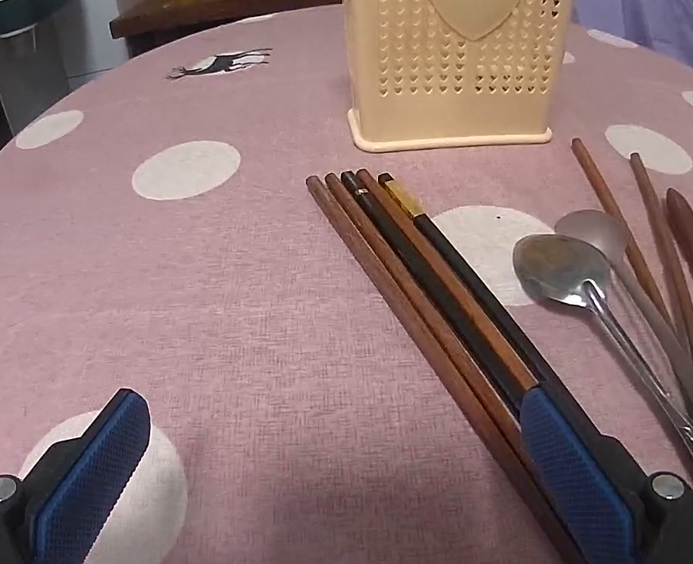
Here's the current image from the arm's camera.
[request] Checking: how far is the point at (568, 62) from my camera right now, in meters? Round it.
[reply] Roughly 0.41 meters
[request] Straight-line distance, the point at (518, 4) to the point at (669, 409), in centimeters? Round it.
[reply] Roughly 22 centimeters
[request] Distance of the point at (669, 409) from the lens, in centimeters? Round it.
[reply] Roughly 14 centimeters
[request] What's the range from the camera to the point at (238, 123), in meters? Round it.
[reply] Roughly 0.32 meters
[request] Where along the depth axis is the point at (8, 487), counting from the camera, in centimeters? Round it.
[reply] Roughly 6 centimeters
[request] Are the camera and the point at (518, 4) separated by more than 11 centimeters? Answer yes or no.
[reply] Yes
